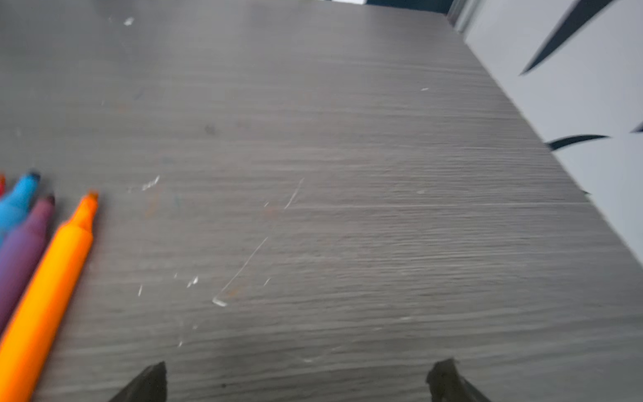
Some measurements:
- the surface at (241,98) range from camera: 0.26 m
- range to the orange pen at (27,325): 0.11 m
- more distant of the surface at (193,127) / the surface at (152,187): the surface at (193,127)
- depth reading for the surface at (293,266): 0.17 m
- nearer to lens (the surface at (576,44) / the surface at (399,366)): the surface at (399,366)
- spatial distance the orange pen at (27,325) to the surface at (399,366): 0.18 m
